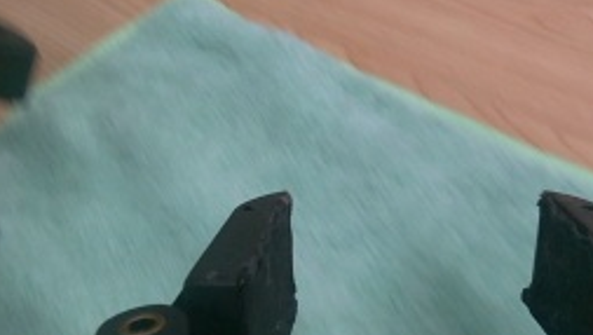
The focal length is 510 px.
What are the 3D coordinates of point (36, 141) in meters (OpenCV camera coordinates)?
(-0.092, -0.009, 0.197)

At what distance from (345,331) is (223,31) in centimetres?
13.7

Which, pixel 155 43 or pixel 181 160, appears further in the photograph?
pixel 155 43

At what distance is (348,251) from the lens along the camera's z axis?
145mm

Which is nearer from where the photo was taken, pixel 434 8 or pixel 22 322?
pixel 22 322

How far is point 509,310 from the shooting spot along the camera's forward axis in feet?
0.409

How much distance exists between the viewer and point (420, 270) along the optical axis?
5.39 inches

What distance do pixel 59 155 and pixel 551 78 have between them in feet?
0.571

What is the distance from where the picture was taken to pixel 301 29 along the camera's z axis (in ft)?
0.688

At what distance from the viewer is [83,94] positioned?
0.208 m

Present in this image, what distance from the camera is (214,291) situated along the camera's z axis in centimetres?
6.9

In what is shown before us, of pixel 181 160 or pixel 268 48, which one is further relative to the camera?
pixel 268 48

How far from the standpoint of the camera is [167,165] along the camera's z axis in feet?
0.586

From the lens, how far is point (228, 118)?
18.7 cm

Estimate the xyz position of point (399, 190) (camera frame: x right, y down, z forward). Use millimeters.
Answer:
(32, 7, 154)

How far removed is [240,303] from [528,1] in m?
0.182

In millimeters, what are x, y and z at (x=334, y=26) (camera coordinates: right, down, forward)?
(16, -56, 207)

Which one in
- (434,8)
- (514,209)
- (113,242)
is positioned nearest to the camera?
(514,209)

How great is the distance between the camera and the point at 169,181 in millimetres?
174

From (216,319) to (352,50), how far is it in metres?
0.146

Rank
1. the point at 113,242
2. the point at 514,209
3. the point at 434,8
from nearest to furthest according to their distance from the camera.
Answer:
the point at 514,209 < the point at 113,242 < the point at 434,8

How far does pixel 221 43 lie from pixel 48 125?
2.78 inches

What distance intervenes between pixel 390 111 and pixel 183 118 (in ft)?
0.241
